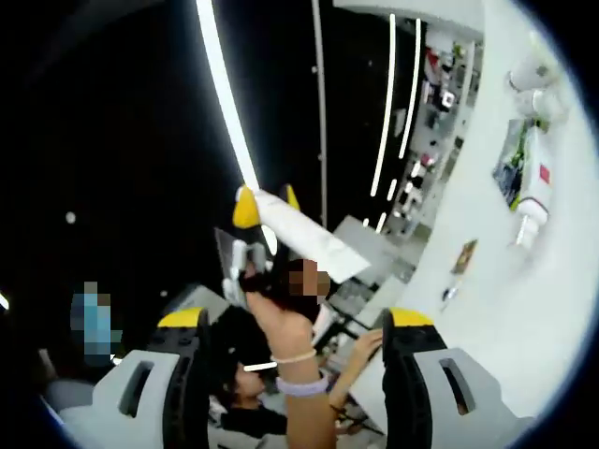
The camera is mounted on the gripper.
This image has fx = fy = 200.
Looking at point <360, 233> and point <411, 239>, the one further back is point <360, 233>.
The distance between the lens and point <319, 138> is 302 cm.
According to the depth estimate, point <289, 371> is 19 cm from the camera.
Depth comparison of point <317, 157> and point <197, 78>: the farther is point <317, 157>.
